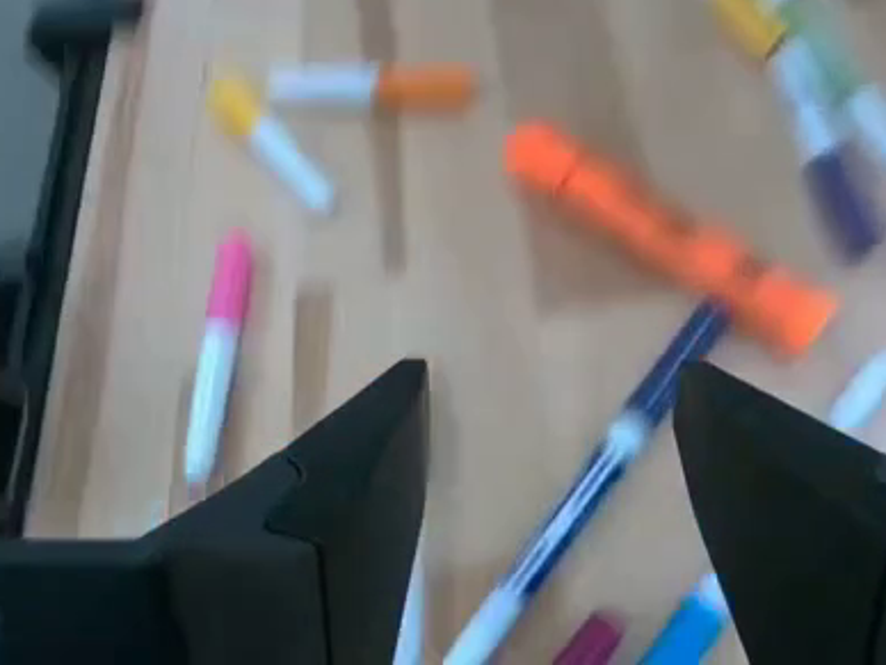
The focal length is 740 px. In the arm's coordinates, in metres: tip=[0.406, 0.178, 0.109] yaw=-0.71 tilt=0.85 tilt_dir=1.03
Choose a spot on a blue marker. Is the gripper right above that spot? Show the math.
Blue marker: at (606, 471)
Spot straight below the gripper: (595, 505)
Offset right in the image ≈ 0.003 m
Offset up in the image ≈ 0.009 m
Image right, in the arm's axes = (cos(yaw), sin(yaw)) = (cos(-0.71), sin(-0.71)) = (0.758, -0.652)
Image up, in the arm's axes = (-sin(yaw), cos(yaw)) = (0.652, 0.758)
Move = offset right * image right + offset up * image up = 0.003 * (0.758, -0.652) + 0.009 * (0.652, 0.758) = (0.008, 0.005) m
Target = tip + move = (0.406, 0.178) + (0.008, 0.005) = (0.414, 0.183) m
Length of the move = sqrt(0.008^2 + 0.005^2) = 0.009 m
Lined up (within 0.02 m)? 0.009 < 0.02, so yes
